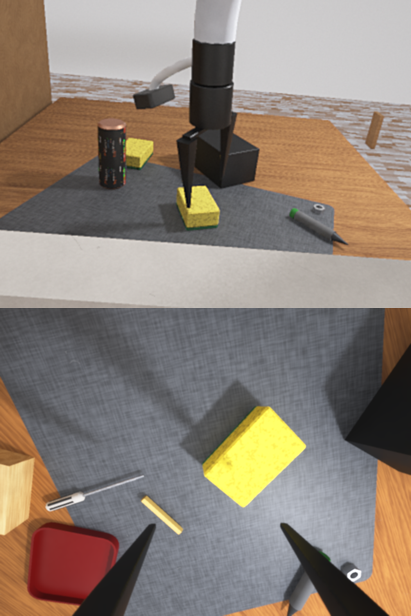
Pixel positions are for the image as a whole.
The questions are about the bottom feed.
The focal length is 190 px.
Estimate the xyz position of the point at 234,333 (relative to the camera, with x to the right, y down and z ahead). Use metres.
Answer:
(0.028, -0.124, 0.187)

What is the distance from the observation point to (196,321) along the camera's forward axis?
0.18m

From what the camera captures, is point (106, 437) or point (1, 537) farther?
point (1, 537)

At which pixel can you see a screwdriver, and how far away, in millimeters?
(80, 496), 212 millimeters

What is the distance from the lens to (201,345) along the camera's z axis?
0.19 metres

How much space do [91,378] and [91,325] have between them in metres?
0.04

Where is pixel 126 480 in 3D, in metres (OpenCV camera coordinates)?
(-0.088, 0.020, 0.214)

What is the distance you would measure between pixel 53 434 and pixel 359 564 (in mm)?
432

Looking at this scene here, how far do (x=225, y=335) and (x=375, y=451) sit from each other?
7.67 inches

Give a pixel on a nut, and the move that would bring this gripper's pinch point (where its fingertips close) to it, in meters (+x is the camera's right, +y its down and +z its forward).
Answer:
(351, 571), offset (0.197, 0.106, 0.122)

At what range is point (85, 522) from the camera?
0.760ft

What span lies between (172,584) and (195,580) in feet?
0.11

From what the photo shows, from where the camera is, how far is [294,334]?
0.626ft

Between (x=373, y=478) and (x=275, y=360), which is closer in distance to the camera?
(x=275, y=360)

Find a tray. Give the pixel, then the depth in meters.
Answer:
(69, 562), 0.242 meters

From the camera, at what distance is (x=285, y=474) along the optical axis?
0.23 m

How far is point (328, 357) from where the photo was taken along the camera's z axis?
0.654ft

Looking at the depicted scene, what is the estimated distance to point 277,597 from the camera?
291 mm

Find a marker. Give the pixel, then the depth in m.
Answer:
(301, 592), 0.271 m

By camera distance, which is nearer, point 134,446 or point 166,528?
point 134,446

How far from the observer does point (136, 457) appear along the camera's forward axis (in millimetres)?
214

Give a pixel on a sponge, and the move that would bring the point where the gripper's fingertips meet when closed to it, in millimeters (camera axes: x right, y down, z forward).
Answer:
(252, 455), offset (35, -56, 32)
